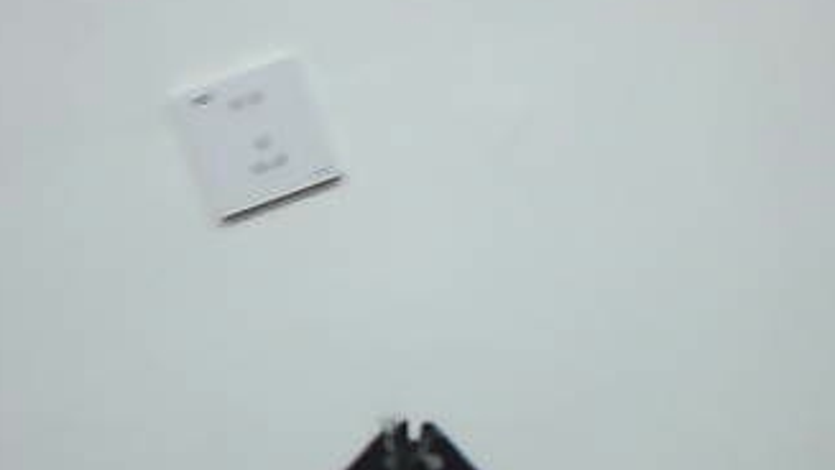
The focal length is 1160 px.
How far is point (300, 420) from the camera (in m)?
0.822
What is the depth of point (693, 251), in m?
0.849
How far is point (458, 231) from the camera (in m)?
0.833
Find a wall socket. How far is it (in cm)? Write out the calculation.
Pixel: (256, 139)
Opposite edges: (186, 165), (320, 114)
Span in the image = √((320 − 186)² + (165 − 114)²) = 143 px
Physical span ≈ 10.0 cm
Distance from the camera = focal length × physical span ÷ span in the image = 1160 × 10.0 ÷ 143 = 81.1 cm
